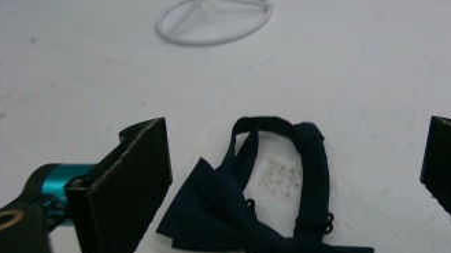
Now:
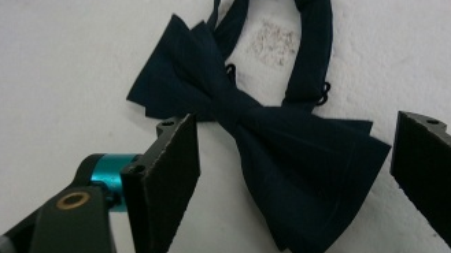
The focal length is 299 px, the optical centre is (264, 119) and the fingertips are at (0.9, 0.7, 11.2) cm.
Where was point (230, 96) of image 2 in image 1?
[257, 229]
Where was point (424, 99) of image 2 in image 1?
[405, 223]
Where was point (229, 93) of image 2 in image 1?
[255, 227]
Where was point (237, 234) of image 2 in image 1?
out of view
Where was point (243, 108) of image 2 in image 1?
[270, 241]
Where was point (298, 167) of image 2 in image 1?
out of view
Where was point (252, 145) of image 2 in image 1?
out of view
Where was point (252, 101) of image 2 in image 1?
[275, 234]
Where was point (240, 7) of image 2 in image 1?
[251, 149]
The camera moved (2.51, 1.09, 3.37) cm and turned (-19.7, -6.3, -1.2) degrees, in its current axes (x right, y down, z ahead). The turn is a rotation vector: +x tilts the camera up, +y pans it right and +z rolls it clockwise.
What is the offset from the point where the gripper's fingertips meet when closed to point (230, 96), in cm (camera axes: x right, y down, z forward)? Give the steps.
In image 1: (257, 229)
Lens distortion: small
Corrected for the turn = (257, 229) rotated by (19.7, 6.3, 1.2) degrees = (289, 122)
Parallax in x = 289 - 230 = 59 px
Pixels from centre = 289 - 264 = 25 px
Depth = (focal length × move right - pixels from centre × move ahead) / parallax = (299 × 2.51 - 25 × 3.37) / 59 = (750.49 - 84.25) / 59 = 666.24 / 59 = 11.3 cm
Right of the camera = (x - centre x) × depth / focal length = (230 - 264) × 11.3 / 299 = -1.3 cm
Down from the camera = (y - centre y) × depth / focal length = (96 - 119) × 11.3 / 299 = -0.9 cm
Offset = (right, down, depth) - fingertips = (-1.3, -0.9, 11.3) - (0.9, 0.7, 11.2) = (-2.2, -1.6, 0.1) cm
Would the fingertips close on that exact spot? maybe
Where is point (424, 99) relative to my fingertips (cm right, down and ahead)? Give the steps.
In image 1: (405, 223)
Lens distortion: small
Corrected for the turn = (405, 223) rotated by (19.7, 6.3, 1.2) degrees = (436, 122)
Parallax in y = 122 - 99 = 23 px
Pixels from centre = 122 - 119 = 3 px
Depth = (focal length × move down - pixels from centre × move ahead) / parallax = (299 × 1.09 - 3 × 3.37) / 23 = (325.91 - 10.11) / 23 = 315.8 / 23 = 13.7 cm
Right of the camera = (x - centre x) × depth / focal length = (424 - 264) × 13.7 / 299 = 7.3 cm
Down from the camera = (y - centre y) × depth / focal length = (99 - 119) × 13.7 / 299 = -0.9 cm
Offset = (right, down, depth) - fingertips = (7.3, -0.9, 13.7) - (0.9, 0.7, 11.2) = (6.4, -1.6, 2.5) cm
Would the fingertips close on that exact spot? no
